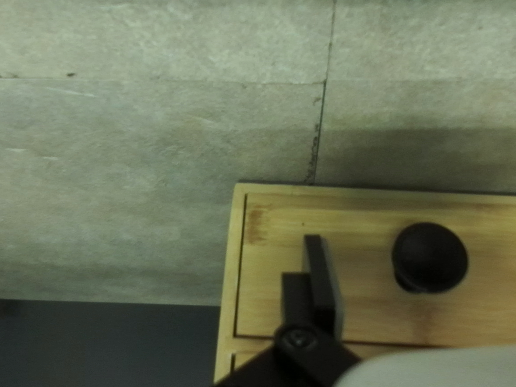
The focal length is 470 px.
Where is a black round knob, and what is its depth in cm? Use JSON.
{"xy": [429, 250], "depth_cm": 19.6}
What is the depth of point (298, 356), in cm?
10.0
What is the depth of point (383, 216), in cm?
22.1
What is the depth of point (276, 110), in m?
0.186
